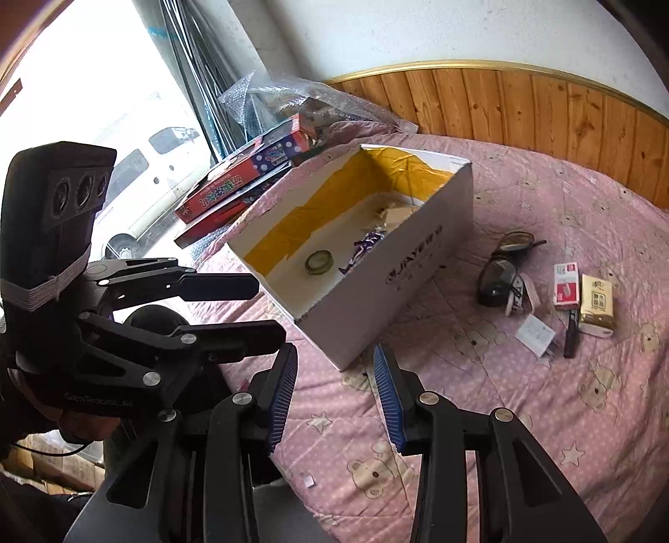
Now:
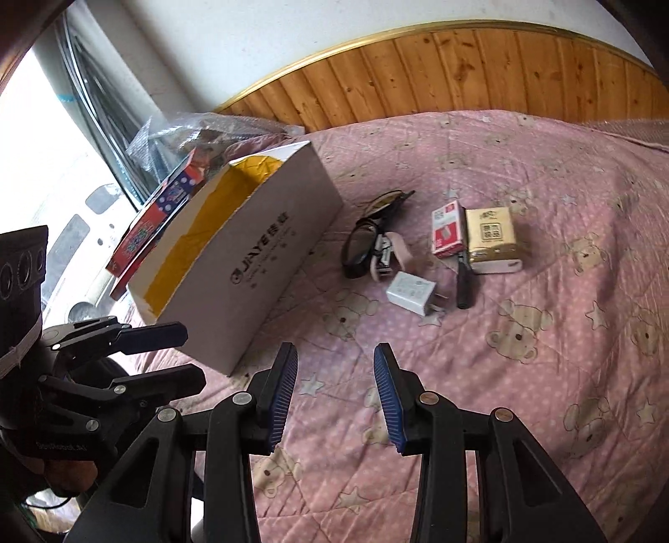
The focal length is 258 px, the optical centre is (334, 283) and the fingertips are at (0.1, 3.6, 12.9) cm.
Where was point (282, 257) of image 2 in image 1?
[425, 266]
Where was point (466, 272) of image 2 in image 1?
[575, 329]
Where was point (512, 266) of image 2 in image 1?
[605, 333]
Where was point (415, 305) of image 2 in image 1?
[538, 347]
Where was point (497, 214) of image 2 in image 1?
[604, 286]
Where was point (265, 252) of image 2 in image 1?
[417, 259]
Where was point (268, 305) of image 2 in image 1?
[399, 309]
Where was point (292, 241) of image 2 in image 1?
[436, 252]
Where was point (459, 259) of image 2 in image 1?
[571, 316]
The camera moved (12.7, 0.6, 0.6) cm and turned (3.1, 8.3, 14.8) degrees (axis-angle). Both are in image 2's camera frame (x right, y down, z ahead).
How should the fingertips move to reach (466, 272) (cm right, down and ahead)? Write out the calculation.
In image 1: (575, 329)
Lens distortion: too large to triangulate
Depth ≈ 23.1 cm
Right of the camera ≈ 13.1 cm
Down from the camera ≈ -1.1 cm
From the fingertips = (right, down, depth) - fingertips = (13.1, -1.1, 23.1) - (0.1, 3.6, 12.9) = (13.0, -4.7, 10.2) cm
Between the fingers? no
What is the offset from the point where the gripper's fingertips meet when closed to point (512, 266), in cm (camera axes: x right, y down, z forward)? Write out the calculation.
In image 1: (605, 333)
Lens distortion: too large to triangulate
Depth ≈ 20.7 cm
Right of the camera ≈ 17.4 cm
Down from the camera ≈ -1.7 cm
From the fingertips = (right, down, depth) - fingertips = (17.4, -1.7, 20.7) - (0.1, 3.6, 12.9) = (17.3, -5.3, 7.8) cm
Between the fingers? no
